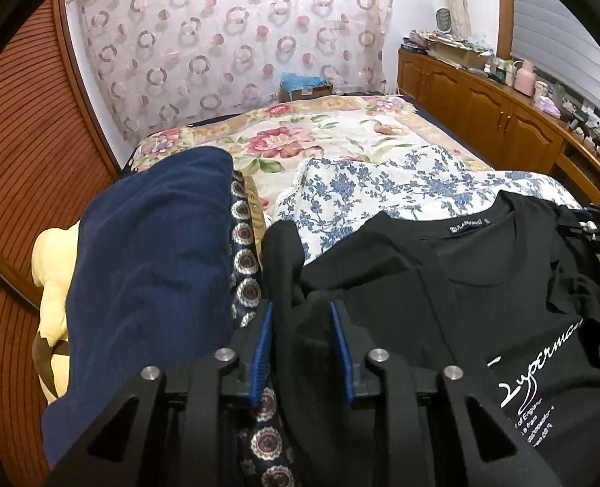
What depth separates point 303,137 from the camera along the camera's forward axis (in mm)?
916

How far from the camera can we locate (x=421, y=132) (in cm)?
91.6

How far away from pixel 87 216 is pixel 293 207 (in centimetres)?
43.1

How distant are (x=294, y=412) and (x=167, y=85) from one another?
1972mm

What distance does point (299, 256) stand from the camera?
0.169 metres

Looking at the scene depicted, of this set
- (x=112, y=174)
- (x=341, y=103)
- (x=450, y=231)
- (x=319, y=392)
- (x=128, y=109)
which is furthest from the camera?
(x=128, y=109)

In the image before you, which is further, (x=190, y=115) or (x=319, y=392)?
(x=190, y=115)

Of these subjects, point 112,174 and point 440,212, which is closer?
point 440,212

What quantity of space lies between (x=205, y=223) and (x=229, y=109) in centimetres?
187.9

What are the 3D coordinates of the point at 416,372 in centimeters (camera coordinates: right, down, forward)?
(3.8, 4.2, 6.8)

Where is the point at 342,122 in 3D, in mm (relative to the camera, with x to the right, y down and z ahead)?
(186, -531, 987)

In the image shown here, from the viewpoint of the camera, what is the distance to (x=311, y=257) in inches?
8.54

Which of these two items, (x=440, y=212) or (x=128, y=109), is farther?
(x=128, y=109)

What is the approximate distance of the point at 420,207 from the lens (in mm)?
246

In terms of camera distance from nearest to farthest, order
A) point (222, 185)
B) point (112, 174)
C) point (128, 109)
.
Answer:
1. point (222, 185)
2. point (112, 174)
3. point (128, 109)

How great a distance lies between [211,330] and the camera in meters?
0.091

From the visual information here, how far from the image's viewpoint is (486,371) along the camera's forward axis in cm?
12.1

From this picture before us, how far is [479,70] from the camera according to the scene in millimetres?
983

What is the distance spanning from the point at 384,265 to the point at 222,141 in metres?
0.979

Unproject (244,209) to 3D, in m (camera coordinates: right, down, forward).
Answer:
(-0.038, -0.024, 0.167)

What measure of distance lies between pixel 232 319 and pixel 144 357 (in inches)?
1.71

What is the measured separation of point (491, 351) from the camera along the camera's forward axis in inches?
5.35

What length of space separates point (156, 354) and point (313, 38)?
2.005 meters
